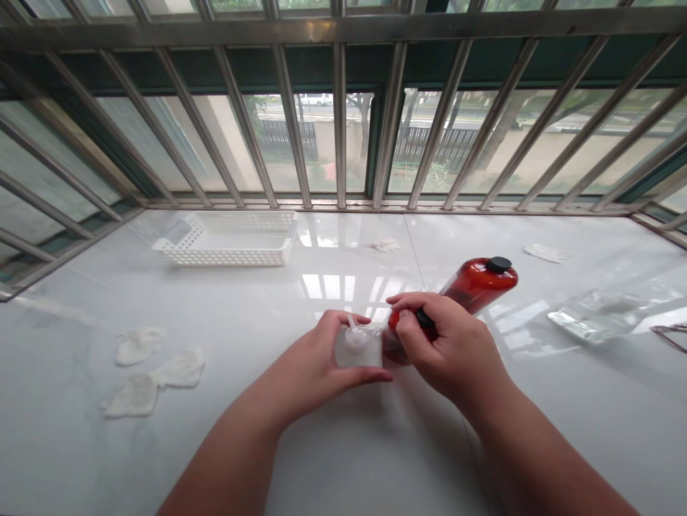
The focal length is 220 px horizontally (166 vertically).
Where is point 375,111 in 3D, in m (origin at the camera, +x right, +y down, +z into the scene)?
(0.071, -0.421, 0.475)

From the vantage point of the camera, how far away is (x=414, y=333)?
217 mm

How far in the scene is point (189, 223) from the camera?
51.4 cm

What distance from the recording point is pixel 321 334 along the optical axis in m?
0.249

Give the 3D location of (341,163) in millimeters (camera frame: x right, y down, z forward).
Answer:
(-4, -291, 512)

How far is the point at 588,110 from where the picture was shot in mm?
6539

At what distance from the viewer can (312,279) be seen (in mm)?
1383

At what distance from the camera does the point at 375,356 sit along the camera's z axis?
284 mm

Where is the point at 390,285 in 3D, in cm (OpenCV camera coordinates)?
(20.5, 15.5, 95.8)

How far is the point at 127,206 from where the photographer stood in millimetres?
651

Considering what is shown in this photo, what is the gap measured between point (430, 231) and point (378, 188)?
0.774ft

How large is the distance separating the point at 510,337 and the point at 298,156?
1.675 m

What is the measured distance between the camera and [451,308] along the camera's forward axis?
21.7 cm

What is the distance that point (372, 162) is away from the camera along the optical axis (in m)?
0.581
